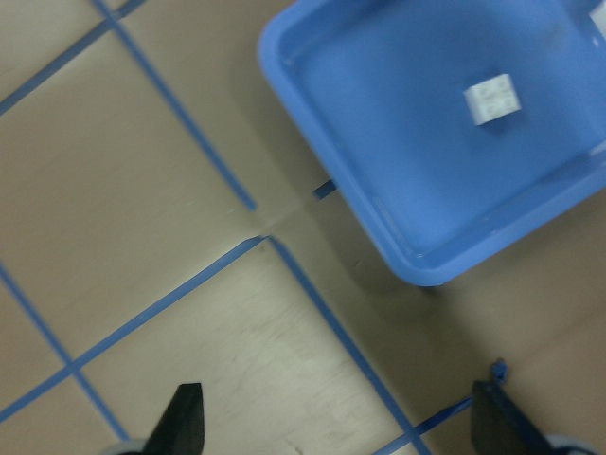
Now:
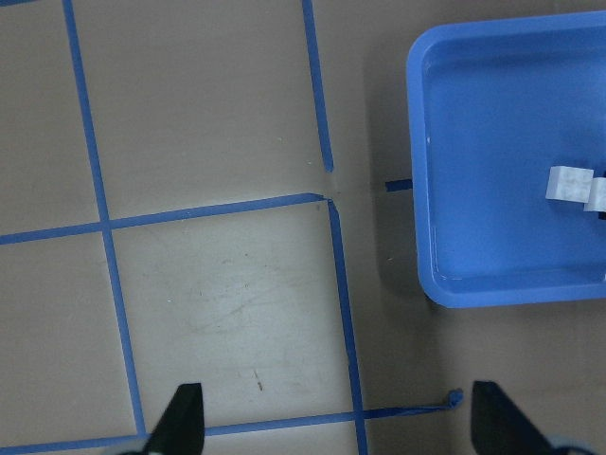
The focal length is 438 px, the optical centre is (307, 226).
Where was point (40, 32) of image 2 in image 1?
out of view
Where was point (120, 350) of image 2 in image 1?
hidden
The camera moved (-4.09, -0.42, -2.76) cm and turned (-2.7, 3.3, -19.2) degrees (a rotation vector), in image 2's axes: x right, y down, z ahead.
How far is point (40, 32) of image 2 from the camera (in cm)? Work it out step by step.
Match in image 1: out of view, so can't triangulate
Estimated depth ≈ 44.9 cm
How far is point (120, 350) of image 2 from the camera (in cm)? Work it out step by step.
Match in image 1: hidden, so can't triangulate
Estimated depth ≈ 48.0 cm
